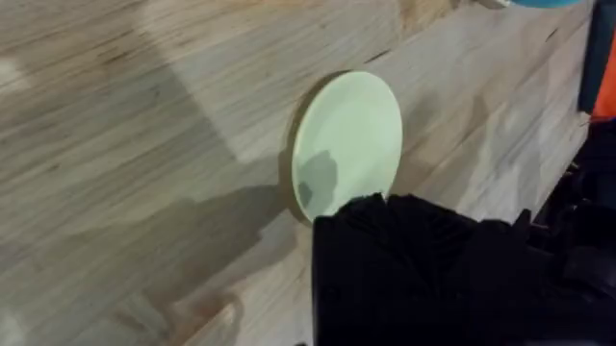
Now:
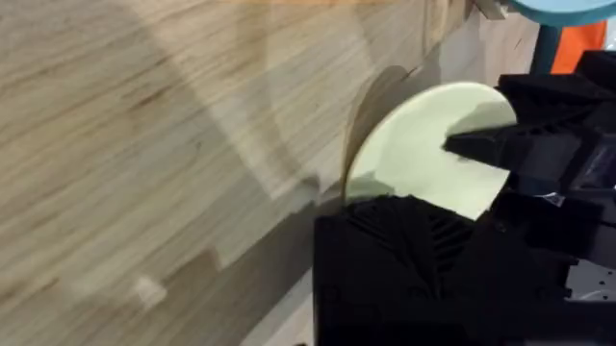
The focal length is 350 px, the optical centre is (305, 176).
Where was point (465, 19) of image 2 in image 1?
[453, 8]
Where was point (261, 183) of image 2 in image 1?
[216, 130]
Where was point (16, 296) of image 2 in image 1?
[33, 170]
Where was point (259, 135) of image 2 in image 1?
[210, 92]
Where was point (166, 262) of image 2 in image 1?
[135, 174]
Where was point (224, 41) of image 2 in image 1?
[174, 22]
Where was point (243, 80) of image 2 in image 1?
[192, 50]
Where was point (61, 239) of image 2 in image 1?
[59, 140]
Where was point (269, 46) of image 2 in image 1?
[214, 26]
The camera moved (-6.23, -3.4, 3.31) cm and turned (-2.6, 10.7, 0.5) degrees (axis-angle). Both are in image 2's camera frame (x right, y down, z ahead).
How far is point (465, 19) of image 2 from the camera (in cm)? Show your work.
In image 1: (453, 8)
Lens distortion: small
Without the rotation = (453, 8) rotated by (2.6, -10.7, -0.5) degrees = (382, -2)
Parallax in x = 382 − 465 = -83 px
Pixels from centre = 382 − 305 = 77 px
Depth = (focal length × move right − pixels from centre × move ahead) / parallax = (350 × (-6.23) − 77 × 3.31) / (-83) = (-2180.5 − 254.87) / (-83) = -2435.37 / (-83) = 29.3 cm
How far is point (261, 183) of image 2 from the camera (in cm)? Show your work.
In image 1: (216, 130)
Lens distortion: small
Without the rotation = (216, 130) rotated by (2.6, -10.7, -0.5) degrees = (141, 111)
Parallax in x = 141 − 261 = -120 px
Pixels from centre = 141 − 305 = -164 px
Depth = (focal length × move right − pixels from centre × move ahead) / parallax = (350 × (-6.23) − (-164) × 3.31) / (-120) = (-2180.5 − (-542.84)) / (-120) = -1637.66 / (-120) = 13.6 cm
